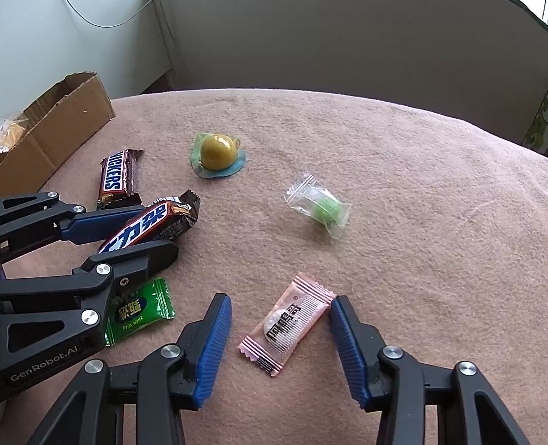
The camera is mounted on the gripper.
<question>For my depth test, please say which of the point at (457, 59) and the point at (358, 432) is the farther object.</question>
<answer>point at (457, 59)</answer>
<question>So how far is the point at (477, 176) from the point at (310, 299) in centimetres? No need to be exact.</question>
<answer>17</answer>
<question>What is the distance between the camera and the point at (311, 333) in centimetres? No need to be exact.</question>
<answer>11</answer>
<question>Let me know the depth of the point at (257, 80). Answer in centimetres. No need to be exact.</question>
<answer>66</answer>
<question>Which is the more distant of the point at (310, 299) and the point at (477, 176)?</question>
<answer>point at (477, 176)</answer>
